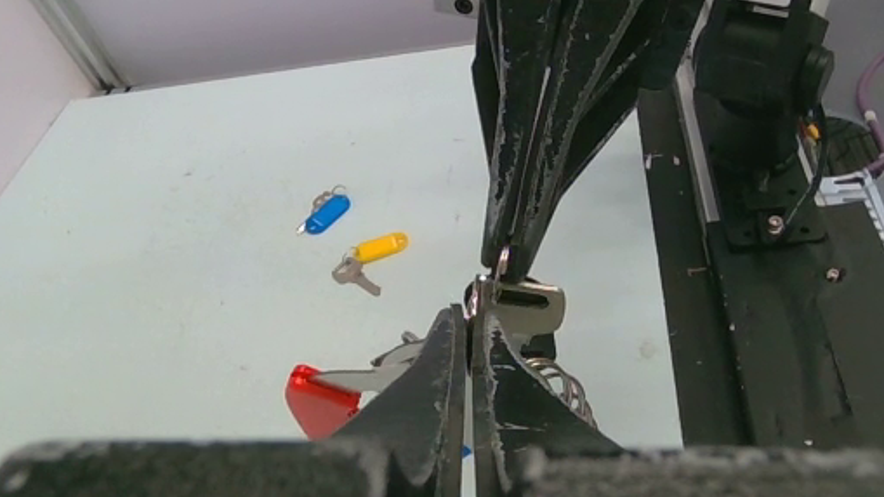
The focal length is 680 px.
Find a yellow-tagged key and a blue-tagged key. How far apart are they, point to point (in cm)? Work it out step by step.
Yellow-tagged key: pixel (384, 247), depth ≈ 58.3 cm
Blue-tagged key: pixel (329, 205), depth ≈ 63.3 cm
Difference across the image ≈ 7.0 cm
Depth difference = 63.3 - 58.3 = 5.0 cm
Total distance = sqrt(difference across the image^2 + depth difference^2) = sqrt(7.0^2 + 5.0^2) = 8.6 cm
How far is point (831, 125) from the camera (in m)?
0.57
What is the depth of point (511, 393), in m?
0.10
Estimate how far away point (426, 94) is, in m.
0.72
